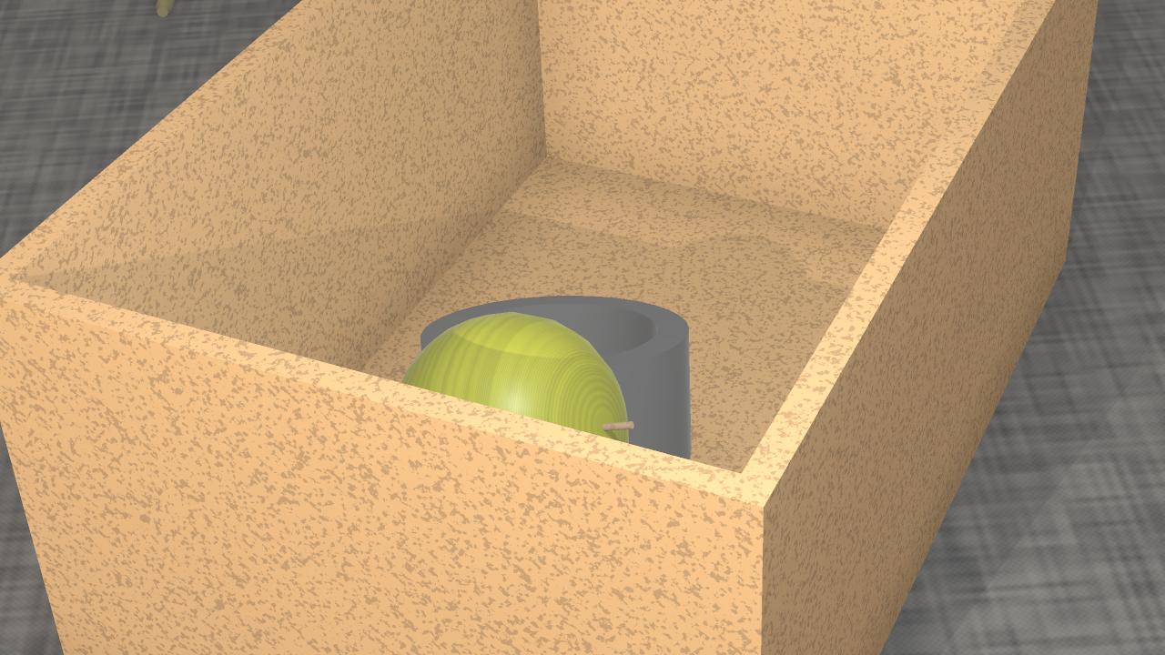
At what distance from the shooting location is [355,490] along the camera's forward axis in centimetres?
59.8

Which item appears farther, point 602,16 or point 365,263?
point 602,16

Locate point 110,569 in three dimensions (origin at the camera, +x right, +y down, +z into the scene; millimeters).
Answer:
(-156, 80, 676)

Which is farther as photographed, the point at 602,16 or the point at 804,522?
the point at 602,16

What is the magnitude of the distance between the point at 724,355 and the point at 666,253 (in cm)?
7.9

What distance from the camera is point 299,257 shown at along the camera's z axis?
788mm

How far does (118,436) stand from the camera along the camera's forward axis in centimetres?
63.2

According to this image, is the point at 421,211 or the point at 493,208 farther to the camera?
the point at 493,208

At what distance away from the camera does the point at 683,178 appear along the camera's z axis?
95.7cm

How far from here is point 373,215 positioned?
2.740 feet

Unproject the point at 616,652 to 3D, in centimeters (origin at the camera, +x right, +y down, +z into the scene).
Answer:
(1.0, 9.4, 58.9)

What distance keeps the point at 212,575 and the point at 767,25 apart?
37.3 cm

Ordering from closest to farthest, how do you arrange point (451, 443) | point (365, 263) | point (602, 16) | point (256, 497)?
1. point (451, 443)
2. point (256, 497)
3. point (365, 263)
4. point (602, 16)

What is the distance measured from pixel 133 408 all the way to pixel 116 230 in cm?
7.8

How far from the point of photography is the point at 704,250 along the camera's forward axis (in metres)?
0.916

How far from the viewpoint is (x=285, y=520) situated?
2.036 feet

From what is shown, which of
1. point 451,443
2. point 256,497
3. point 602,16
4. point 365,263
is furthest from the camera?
point 602,16

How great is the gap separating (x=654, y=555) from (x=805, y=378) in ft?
0.215

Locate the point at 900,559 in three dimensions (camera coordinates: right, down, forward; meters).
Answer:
(0.111, 0.081, 0.714)

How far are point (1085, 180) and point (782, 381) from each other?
212 mm

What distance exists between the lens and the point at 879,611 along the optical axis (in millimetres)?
701

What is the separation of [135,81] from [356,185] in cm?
29.6

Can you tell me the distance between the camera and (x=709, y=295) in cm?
88.9
